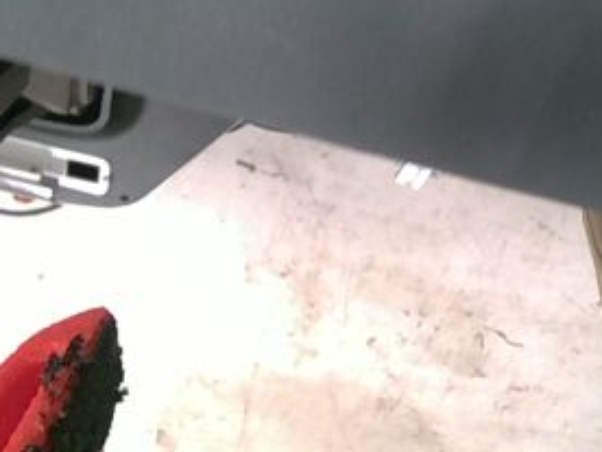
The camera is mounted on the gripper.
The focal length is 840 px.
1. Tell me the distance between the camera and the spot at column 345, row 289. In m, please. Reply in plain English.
1.72 metres or so.
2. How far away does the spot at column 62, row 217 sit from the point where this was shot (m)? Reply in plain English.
It's about 1.67 metres away.
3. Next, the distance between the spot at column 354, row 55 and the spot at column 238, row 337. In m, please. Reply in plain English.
Around 1.71 metres.
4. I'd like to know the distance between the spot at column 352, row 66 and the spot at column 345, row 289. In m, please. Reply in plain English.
Straight line: 1.54 metres.
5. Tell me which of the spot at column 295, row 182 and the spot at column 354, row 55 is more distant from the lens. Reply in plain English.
The spot at column 295, row 182 sits farther back.
